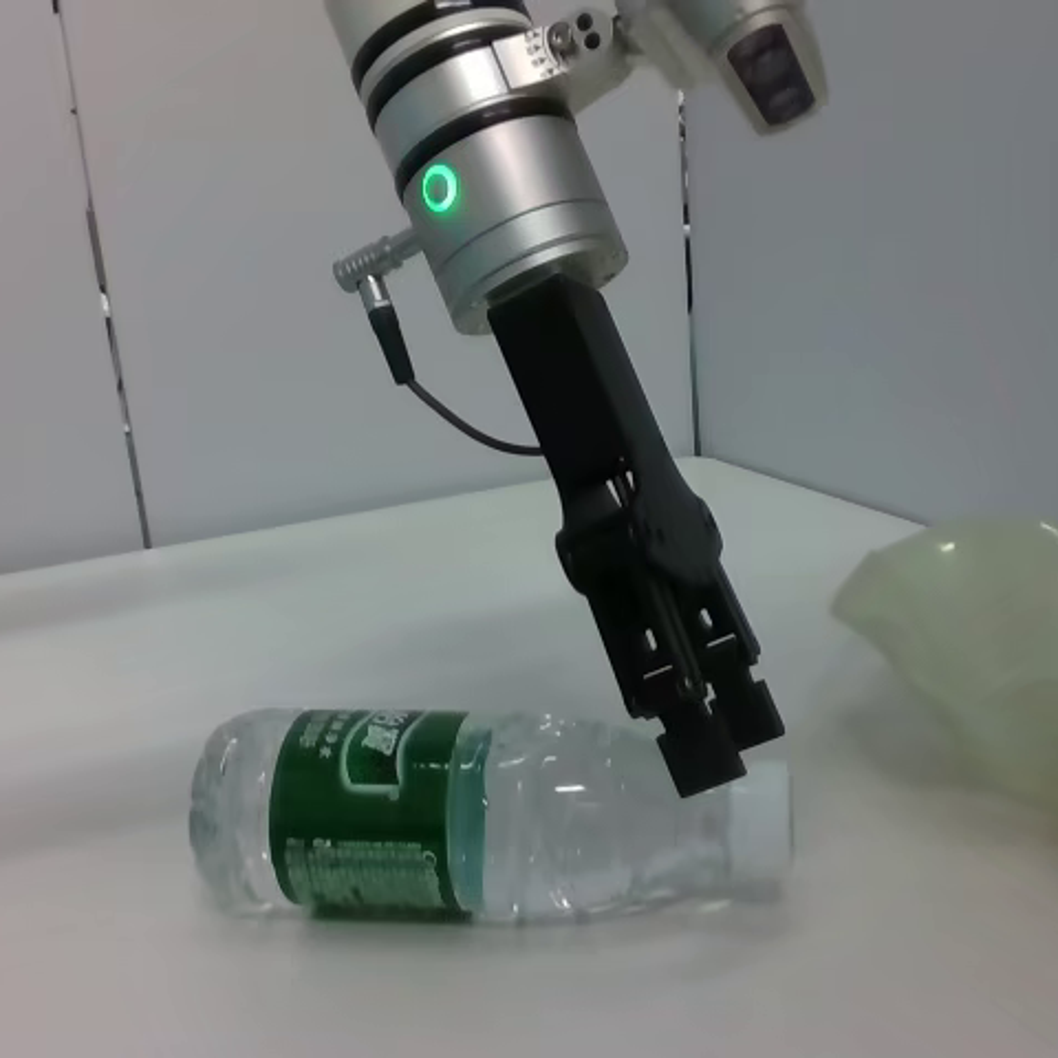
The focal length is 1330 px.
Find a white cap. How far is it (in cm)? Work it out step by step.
Pixel: (763, 814)
Endpoints: (760, 761), (760, 887)
Apparent size = 887 − 761 = 126 px
Physical size ≈ 3.5 cm
Distance = focal length × physical size / apparent size = 1330 × 3.5 / 126 = 36.9 cm
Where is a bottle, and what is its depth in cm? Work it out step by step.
Pixel: (342, 814)
Endpoints: (193, 808), (790, 827)
Apparent size = √((790 − 193)² + (827 − 808)²) = 597 px
Physical size ≈ 17.5 cm
Distance = focal length × physical size / apparent size = 1330 × 17.5 / 597 = 39.0 cm
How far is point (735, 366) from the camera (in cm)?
92.6
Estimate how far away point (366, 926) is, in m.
0.404
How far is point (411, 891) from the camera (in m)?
0.384
